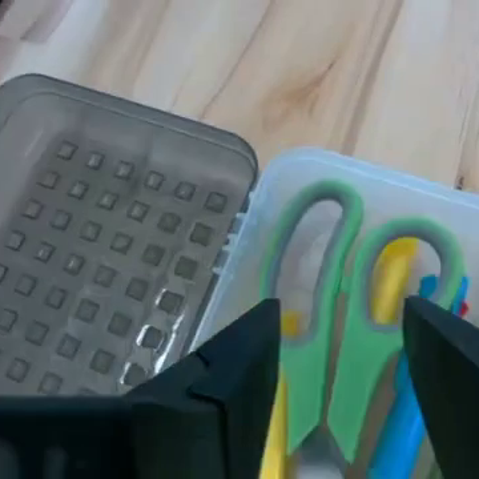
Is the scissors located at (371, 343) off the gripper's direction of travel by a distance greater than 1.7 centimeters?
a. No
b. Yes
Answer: b. Yes
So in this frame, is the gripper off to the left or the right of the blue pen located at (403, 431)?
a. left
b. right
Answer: a. left
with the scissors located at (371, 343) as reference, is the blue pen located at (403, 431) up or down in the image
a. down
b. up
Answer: a. down
